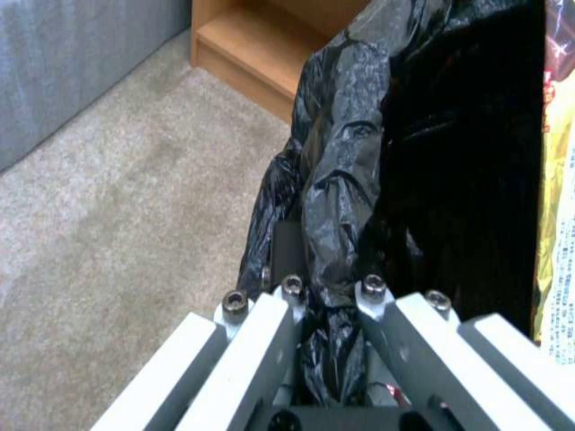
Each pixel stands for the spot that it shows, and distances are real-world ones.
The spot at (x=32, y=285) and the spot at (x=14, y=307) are 2.4 centimetres apart.
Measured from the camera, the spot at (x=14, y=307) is 34.8 centimetres away.
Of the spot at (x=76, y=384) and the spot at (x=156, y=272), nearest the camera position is the spot at (x=76, y=384).
